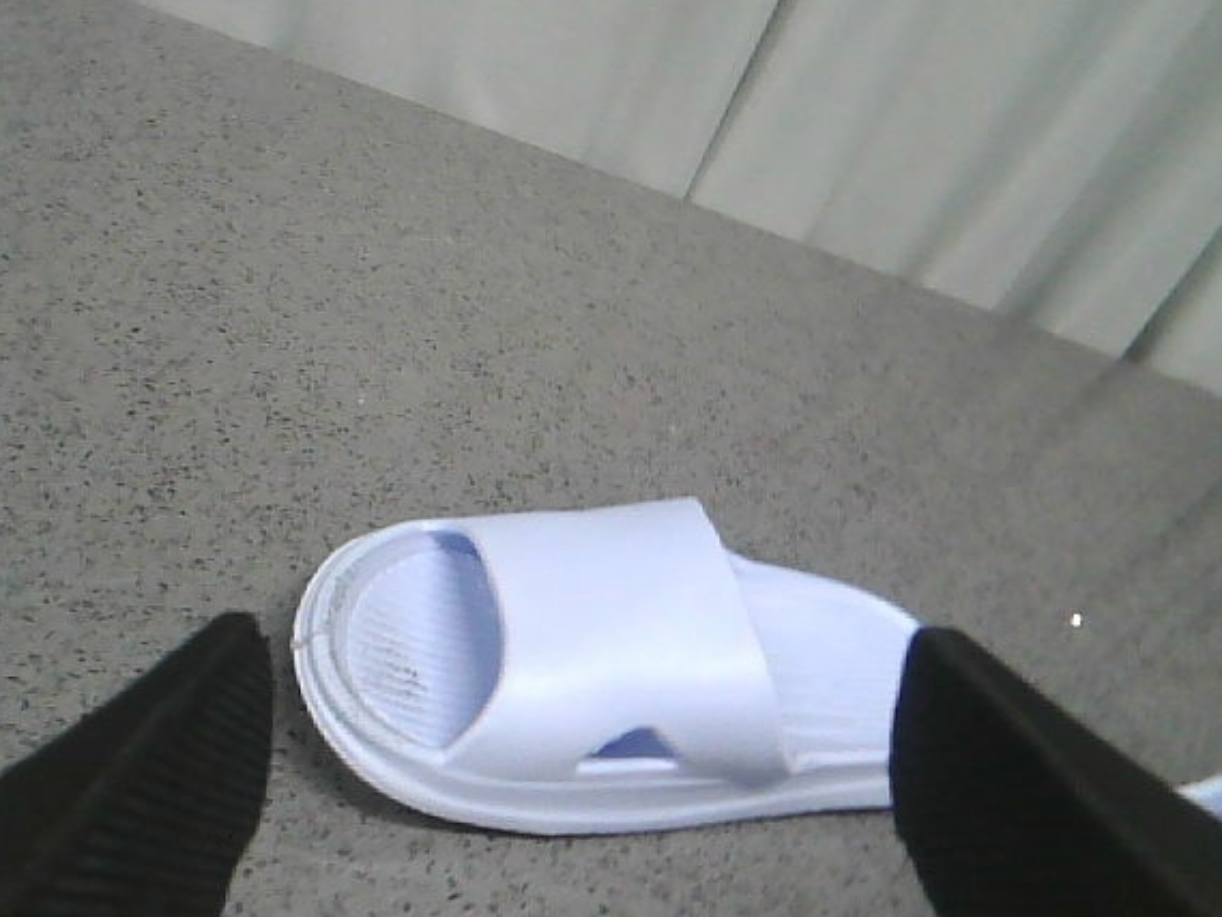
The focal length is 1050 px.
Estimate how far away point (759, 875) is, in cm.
31.5
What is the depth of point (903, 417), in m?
0.572
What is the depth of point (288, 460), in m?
0.354
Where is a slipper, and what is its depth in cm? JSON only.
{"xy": [546, 671], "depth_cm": 27.7}
